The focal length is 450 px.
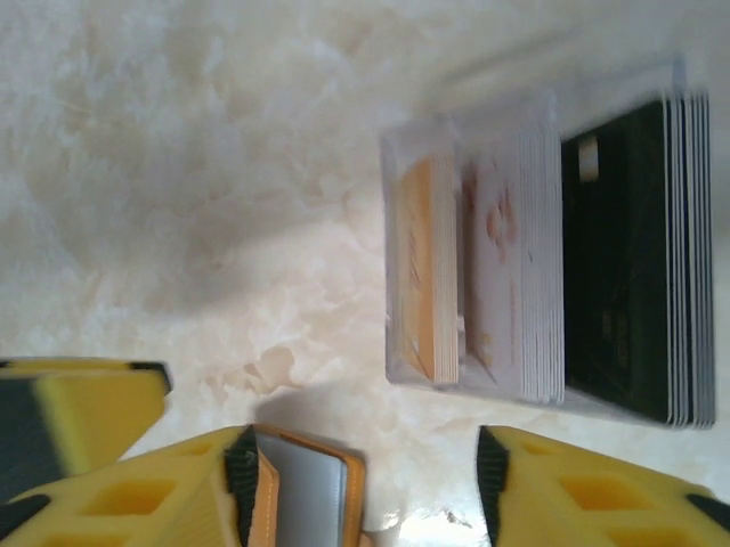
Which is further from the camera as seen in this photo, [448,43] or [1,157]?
[1,157]

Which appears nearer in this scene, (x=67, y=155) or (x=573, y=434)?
(x=573, y=434)

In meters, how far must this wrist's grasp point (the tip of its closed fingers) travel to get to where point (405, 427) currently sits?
0.143

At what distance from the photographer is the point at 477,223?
0.505ft

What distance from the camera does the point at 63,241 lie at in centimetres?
37.4

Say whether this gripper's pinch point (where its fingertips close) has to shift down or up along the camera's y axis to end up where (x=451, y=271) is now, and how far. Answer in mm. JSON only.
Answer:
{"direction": "up", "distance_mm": 38}

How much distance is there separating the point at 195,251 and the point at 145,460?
0.242 meters

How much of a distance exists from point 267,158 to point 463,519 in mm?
222

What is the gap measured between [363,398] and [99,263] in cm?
24.7

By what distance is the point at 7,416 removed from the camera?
0.391 ft

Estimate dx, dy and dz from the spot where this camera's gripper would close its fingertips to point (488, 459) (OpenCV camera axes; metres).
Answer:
(0.023, -0.001, -0.009)

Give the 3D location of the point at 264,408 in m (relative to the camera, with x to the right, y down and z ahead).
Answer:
(-0.062, 0.079, 0.273)

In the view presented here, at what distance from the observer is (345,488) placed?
0.236m

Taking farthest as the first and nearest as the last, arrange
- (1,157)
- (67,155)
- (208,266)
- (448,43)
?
1. (1,157)
2. (67,155)
3. (208,266)
4. (448,43)

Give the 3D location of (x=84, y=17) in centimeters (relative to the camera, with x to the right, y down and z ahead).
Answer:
(-22.4, -20.8, 35.4)

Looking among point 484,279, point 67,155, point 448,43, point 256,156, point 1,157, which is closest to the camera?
point 484,279

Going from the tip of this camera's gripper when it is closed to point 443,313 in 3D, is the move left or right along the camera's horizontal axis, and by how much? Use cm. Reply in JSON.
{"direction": "right", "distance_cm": 2.8}

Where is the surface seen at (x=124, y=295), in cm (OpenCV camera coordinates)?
(-18.1, 1.3, 33.6)

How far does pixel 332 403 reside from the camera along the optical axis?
0.249 meters

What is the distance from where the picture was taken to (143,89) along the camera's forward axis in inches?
12.67

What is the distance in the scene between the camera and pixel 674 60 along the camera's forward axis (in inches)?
6.76

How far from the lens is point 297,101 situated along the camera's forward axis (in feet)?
0.843

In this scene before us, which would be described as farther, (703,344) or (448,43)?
(448,43)

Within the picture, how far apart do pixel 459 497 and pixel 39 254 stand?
0.399 metres

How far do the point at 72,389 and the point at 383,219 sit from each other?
154 mm

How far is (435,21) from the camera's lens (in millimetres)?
217

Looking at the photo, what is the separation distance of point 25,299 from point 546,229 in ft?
1.493
